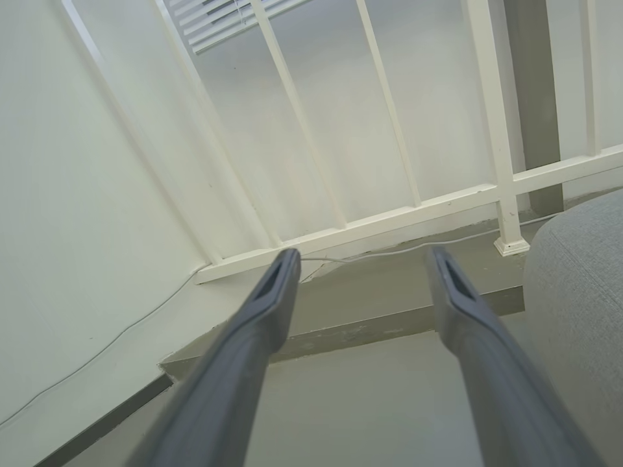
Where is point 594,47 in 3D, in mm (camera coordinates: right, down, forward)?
(535, -357, 521)

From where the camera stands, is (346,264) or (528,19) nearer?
(528,19)

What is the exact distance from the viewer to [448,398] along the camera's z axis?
560 mm

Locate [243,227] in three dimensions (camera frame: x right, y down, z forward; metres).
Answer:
(-0.207, -0.018, 1.012)

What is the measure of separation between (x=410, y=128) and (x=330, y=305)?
0.558m

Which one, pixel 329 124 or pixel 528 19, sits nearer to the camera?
pixel 528 19

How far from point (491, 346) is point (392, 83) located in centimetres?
92.4

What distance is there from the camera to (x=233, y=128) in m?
0.993

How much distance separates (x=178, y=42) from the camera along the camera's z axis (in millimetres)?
690

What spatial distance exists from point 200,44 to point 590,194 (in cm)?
114.7

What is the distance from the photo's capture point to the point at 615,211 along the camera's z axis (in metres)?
0.315

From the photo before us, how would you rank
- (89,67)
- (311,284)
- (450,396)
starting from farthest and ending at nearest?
(311,284), (89,67), (450,396)

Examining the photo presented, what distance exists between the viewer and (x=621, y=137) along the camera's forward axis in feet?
2.135

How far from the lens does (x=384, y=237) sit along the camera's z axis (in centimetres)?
99.8

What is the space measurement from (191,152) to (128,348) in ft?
1.821

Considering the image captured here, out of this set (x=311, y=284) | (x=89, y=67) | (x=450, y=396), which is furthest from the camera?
(x=311, y=284)

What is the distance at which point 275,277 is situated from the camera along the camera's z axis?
3.86 inches

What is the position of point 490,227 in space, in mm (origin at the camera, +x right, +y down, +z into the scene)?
(514, -17, 855)

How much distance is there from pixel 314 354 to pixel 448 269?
78.6 cm

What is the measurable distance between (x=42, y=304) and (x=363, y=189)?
2.874 feet

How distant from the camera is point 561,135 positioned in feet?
2.469

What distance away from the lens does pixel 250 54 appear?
2.942ft
